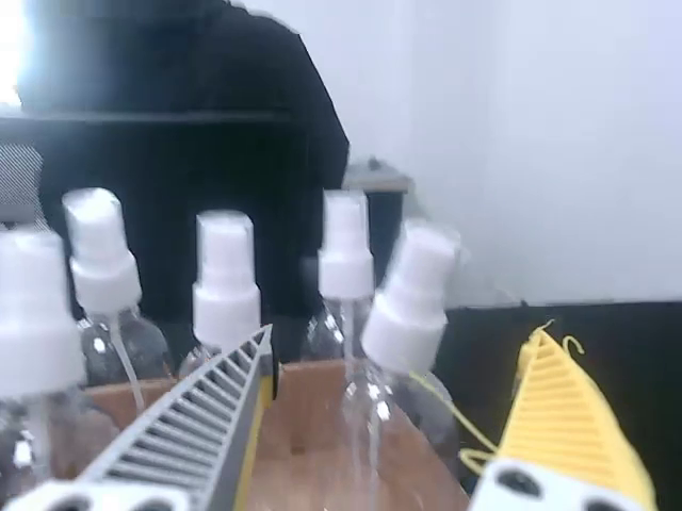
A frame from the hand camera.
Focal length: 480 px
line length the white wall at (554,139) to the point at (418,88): 0.58 m
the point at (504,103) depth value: 1.46 m
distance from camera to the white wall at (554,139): 1.26 m
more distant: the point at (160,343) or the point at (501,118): the point at (501,118)
